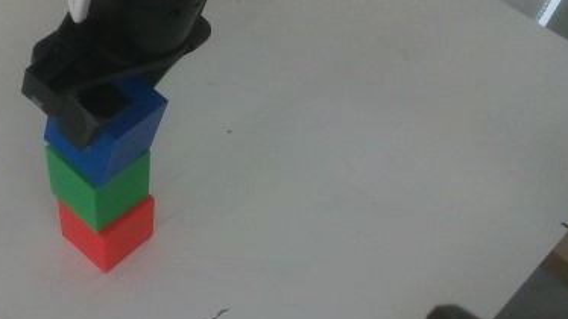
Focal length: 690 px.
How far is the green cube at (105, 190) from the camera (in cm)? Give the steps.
Actual size: about 6.7 cm
Edge pixels: (52, 187), (148, 193)
Size in pixels = sqrt((148 - 52)^2 + (193 - 187)^2) = 96 px
Depth = focal length * actual size / size in pixels = 690 * 6.7 / 96 = 48.2 cm
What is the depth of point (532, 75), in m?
0.674
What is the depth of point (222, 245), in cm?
54.6
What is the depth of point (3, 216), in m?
0.558
